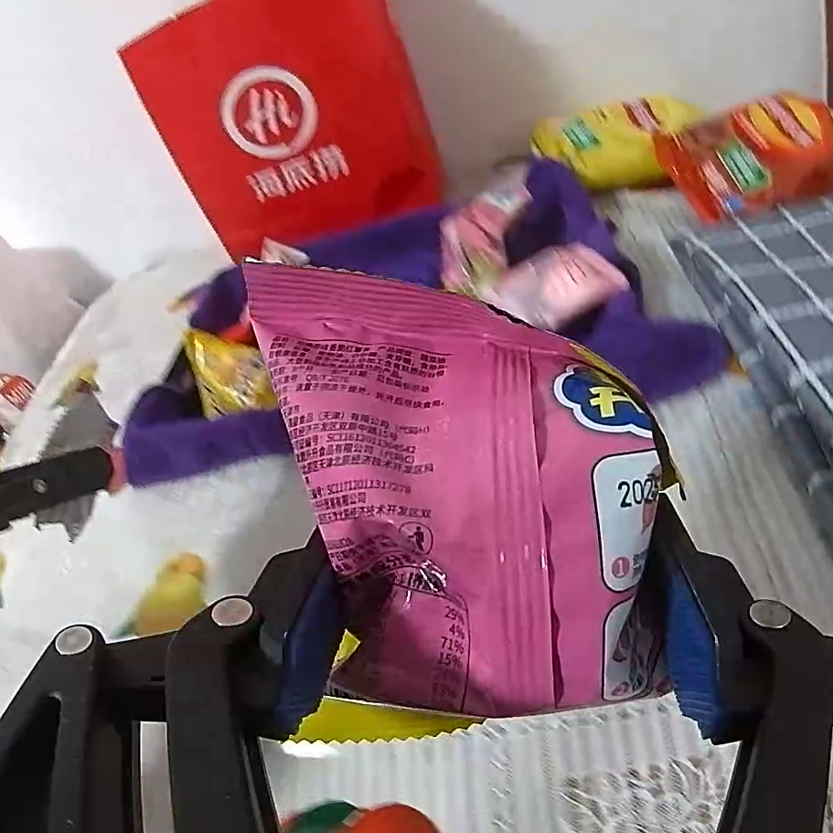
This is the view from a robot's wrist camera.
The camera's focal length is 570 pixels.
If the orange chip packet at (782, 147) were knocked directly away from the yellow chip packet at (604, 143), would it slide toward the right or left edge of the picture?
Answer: right
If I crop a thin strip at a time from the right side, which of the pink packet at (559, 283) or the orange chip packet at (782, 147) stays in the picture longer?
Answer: the pink packet
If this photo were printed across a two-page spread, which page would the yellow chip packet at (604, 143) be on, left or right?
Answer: right
